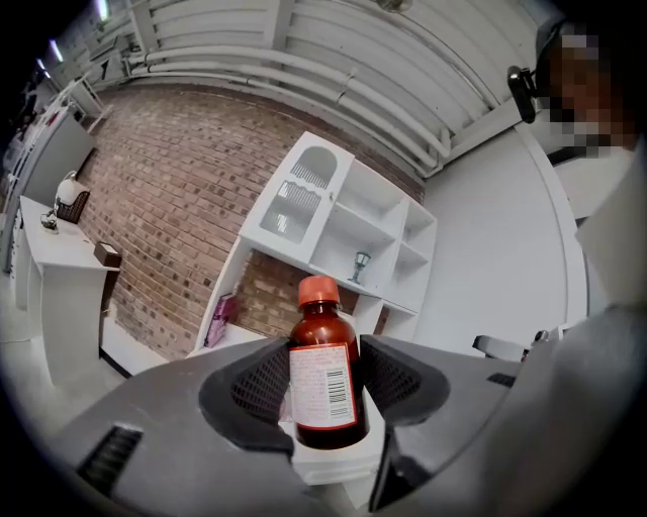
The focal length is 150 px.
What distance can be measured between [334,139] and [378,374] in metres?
1.510

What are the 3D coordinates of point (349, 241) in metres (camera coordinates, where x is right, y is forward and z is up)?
(0.157, 0.959, 0.107)

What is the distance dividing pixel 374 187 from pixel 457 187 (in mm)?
847

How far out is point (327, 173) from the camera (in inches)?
27.24

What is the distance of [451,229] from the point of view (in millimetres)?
958

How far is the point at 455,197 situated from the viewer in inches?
39.39

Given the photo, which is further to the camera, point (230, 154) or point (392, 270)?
point (230, 154)

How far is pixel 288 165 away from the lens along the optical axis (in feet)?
2.055

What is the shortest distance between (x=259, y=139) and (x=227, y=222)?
686mm

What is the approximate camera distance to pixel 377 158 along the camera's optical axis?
1243 mm

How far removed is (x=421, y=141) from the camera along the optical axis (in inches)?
44.46

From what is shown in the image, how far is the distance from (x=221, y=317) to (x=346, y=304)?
72.6 centimetres

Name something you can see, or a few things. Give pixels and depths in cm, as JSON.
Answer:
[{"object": "bottle", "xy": [324, 379], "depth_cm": 8.6}]

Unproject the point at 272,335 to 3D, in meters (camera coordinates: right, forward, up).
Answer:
(-0.310, 0.824, -0.460)

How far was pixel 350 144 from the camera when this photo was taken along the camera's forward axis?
3.809 ft

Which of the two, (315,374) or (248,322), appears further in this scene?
(248,322)

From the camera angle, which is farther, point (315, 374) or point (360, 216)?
point (360, 216)

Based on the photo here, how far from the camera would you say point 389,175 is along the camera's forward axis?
1260 millimetres
